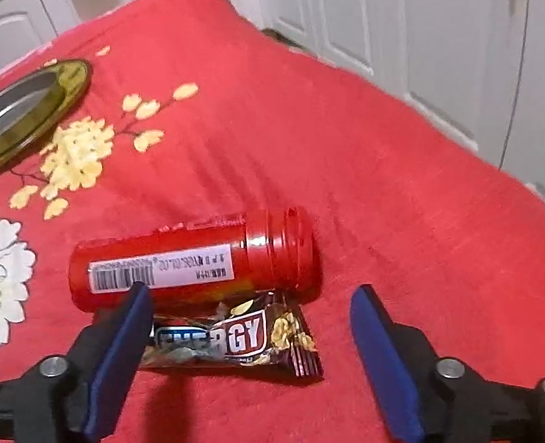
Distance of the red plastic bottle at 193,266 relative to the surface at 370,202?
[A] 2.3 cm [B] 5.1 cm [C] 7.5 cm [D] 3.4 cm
C
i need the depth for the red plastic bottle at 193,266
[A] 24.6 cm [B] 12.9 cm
B
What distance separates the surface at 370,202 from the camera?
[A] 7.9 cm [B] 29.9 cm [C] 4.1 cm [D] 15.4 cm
D
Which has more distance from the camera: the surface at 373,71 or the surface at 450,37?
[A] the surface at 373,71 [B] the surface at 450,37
A
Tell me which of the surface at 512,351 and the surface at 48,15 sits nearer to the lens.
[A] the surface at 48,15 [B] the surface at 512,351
B
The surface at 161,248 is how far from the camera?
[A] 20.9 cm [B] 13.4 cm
B
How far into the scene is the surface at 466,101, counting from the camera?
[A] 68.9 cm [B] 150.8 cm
A
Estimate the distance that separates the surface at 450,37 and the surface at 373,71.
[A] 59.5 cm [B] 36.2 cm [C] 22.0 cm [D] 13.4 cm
B
